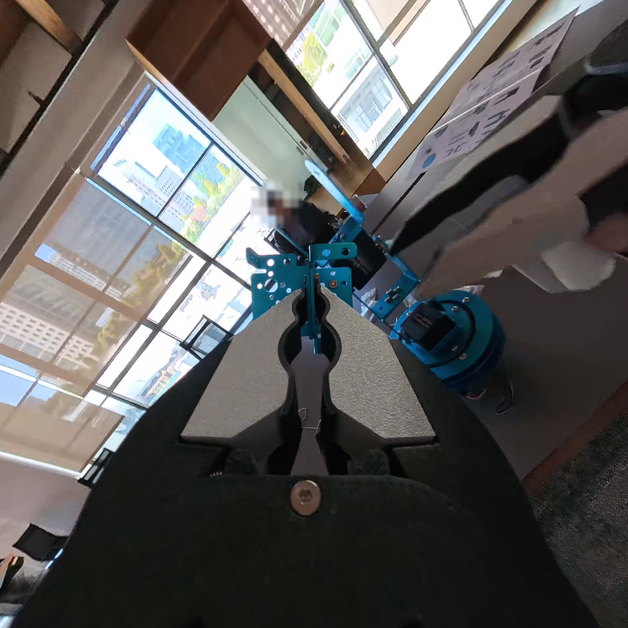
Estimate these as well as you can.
- Please tell me the depth of the point at (247, 32) as seen from the camera. (Unit: cm) Just the number.
= 258
- Please tell me the depth of the point at (232, 113) as seen from the camera. (Unit: cm) Just the number.
= 258
- Please tell me the depth of the point at (88, 296) as seen from the camera. (Unit: cm) Just the number.
= 330
- Please tell me the depth of the point at (116, 565) as seen from the camera. (Unit: cm) Just the number.
= 4
